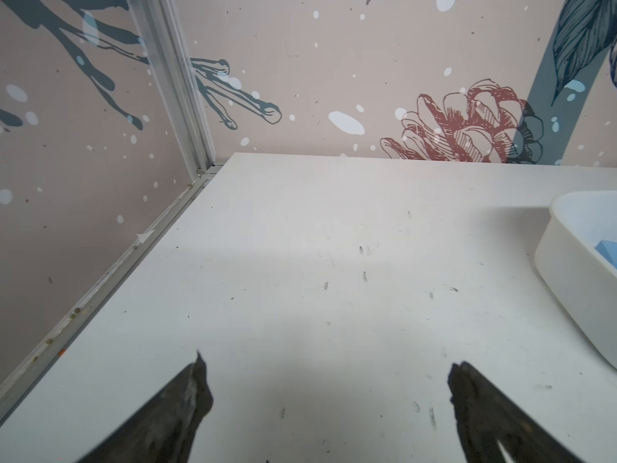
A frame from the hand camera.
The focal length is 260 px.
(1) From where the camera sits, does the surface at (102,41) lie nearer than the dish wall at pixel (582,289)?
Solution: no
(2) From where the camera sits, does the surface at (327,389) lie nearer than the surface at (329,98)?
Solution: yes
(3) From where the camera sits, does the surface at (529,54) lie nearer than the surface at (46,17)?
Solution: no
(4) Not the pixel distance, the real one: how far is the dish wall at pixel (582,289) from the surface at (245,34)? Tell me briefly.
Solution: My estimate is 19.0 in.
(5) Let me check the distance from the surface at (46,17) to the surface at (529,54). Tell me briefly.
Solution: It's about 22.9 in.
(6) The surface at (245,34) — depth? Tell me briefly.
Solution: Approximately 15.3 in.
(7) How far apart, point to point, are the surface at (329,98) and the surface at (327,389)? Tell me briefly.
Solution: Best guess: 15.3 in.
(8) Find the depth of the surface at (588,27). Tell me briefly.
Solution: It's about 12.6 in away.
